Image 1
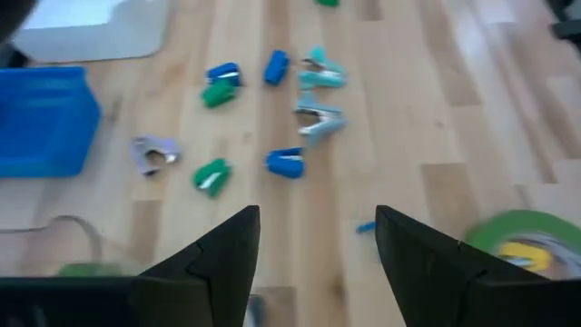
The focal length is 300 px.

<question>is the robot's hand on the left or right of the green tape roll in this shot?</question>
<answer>left</answer>
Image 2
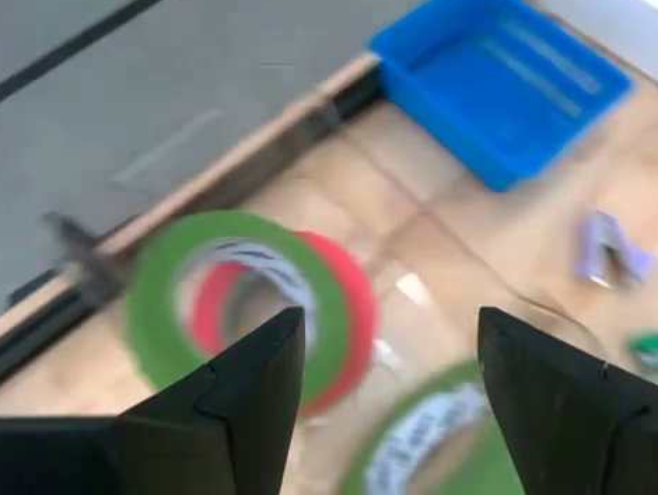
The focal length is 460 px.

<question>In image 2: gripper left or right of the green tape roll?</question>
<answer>right</answer>
